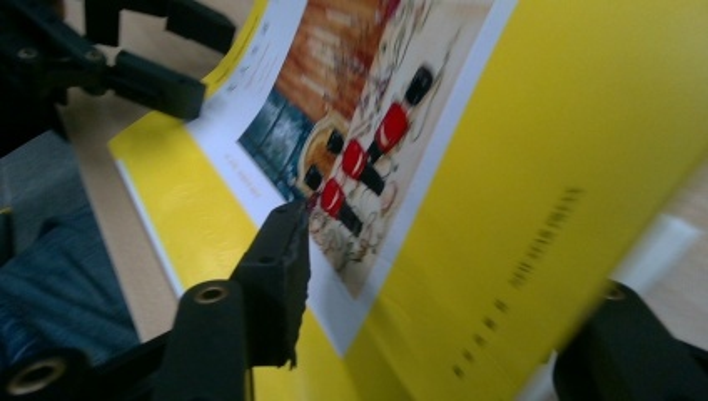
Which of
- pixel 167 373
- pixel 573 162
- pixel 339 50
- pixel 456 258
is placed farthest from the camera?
pixel 339 50

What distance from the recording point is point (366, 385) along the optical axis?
118mm

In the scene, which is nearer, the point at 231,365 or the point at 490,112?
the point at 231,365

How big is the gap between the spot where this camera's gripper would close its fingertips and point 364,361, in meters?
0.05

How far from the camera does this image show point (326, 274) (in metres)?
0.14

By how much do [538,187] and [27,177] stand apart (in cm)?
181.1

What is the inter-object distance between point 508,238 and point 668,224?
0.09m

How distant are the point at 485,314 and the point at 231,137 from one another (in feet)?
0.50

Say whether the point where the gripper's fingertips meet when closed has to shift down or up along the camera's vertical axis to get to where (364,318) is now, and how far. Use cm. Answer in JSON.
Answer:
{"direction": "down", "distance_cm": 3.3}

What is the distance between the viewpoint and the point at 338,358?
0.414 feet

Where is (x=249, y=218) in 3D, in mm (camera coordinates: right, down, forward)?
(-46, 8, 162)

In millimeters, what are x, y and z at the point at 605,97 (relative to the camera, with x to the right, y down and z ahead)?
(49, -20, 69)

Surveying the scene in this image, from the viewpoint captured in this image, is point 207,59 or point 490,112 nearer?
point 490,112

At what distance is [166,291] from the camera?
15.8 centimetres

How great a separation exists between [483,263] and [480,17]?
2.47 inches

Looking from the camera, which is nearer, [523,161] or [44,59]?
[523,161]

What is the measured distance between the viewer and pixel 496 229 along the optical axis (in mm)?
86

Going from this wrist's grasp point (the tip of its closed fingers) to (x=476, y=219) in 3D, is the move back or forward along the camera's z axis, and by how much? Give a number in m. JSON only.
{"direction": "back", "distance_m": 0.022}

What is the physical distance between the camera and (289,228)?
0.274ft

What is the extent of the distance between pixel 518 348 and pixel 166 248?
0.493ft

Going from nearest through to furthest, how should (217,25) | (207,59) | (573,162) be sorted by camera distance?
(573,162)
(217,25)
(207,59)

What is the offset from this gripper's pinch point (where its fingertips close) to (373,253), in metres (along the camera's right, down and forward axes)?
(-0.002, 0.011, 0.010)

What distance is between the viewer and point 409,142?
11.2cm

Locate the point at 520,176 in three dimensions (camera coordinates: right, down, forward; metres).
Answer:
(0.038, -0.005, 0.082)

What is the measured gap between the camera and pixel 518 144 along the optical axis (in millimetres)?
83

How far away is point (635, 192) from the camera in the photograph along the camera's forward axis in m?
0.07

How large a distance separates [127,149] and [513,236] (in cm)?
21.5
